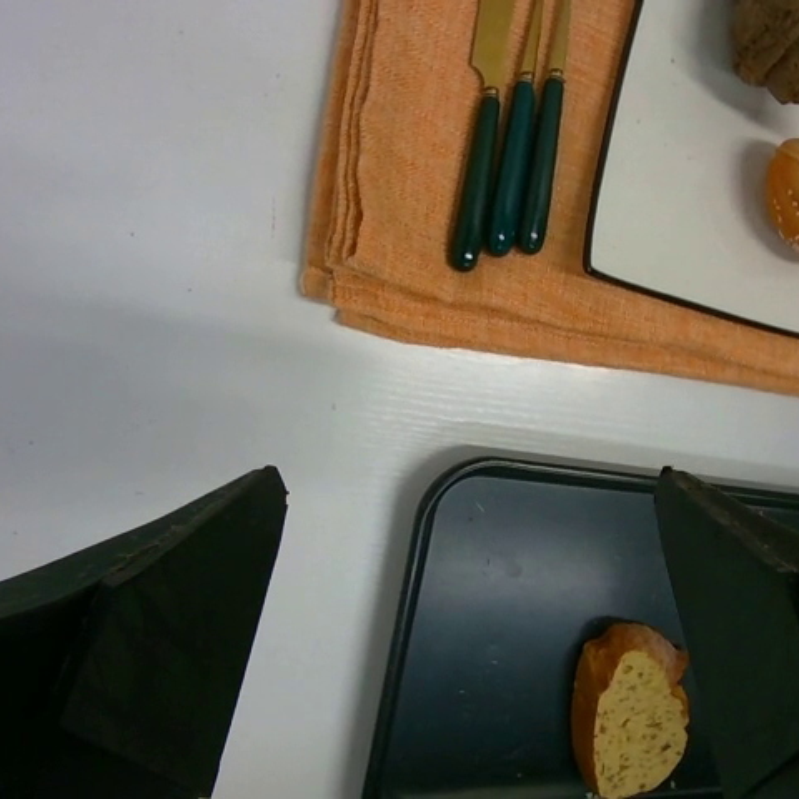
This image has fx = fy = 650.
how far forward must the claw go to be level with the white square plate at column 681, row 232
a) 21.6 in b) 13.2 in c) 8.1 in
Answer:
c) 8.1 in
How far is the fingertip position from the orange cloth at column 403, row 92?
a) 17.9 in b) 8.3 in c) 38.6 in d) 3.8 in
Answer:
b) 8.3 in
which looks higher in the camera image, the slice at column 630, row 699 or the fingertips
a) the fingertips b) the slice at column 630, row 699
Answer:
a) the fingertips
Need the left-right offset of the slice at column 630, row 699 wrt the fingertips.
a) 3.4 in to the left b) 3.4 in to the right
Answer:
b) 3.4 in to the right
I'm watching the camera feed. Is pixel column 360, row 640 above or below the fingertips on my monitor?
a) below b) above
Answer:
a) below
